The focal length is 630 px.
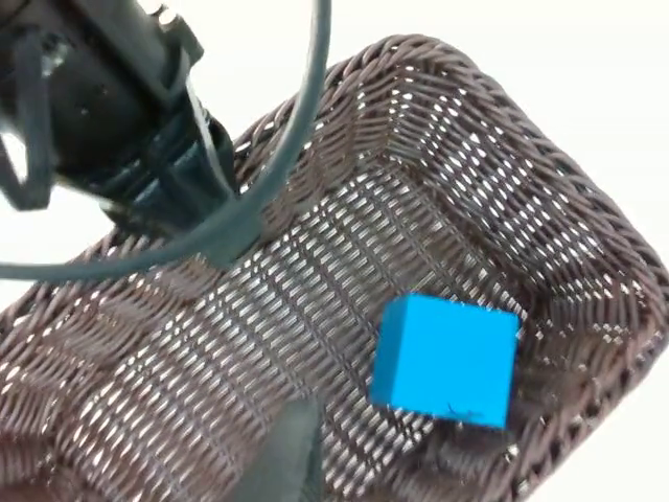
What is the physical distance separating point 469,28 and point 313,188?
23.4cm

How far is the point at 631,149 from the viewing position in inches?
18.55

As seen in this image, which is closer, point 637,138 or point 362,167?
point 362,167

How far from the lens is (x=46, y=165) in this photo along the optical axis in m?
0.193

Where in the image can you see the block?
[448, 361]

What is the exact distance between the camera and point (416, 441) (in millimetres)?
364

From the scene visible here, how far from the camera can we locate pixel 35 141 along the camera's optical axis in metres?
0.187

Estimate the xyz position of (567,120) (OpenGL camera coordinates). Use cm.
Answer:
(17.6, 11.2, -48.4)

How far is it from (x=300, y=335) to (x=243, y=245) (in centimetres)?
12.7

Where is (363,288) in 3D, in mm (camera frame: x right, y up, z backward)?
(19, -12, -400)

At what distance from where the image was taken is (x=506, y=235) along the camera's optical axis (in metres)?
0.388

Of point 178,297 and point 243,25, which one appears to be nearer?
point 178,297

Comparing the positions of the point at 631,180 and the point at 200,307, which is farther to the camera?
the point at 631,180

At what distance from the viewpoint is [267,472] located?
0.291 ft

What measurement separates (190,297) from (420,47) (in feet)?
0.641

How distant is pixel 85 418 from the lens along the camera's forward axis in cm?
37.2

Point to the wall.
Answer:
(585, 209)

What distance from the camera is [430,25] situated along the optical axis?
0.526 meters

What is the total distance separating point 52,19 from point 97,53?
1.7cm
